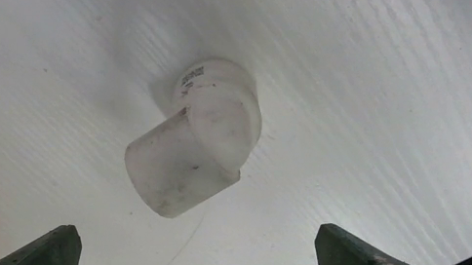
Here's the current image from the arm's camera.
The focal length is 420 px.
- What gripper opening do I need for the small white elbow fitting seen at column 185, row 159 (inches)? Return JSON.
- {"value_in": 1.2}
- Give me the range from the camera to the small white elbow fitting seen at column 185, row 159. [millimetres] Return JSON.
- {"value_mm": 143}
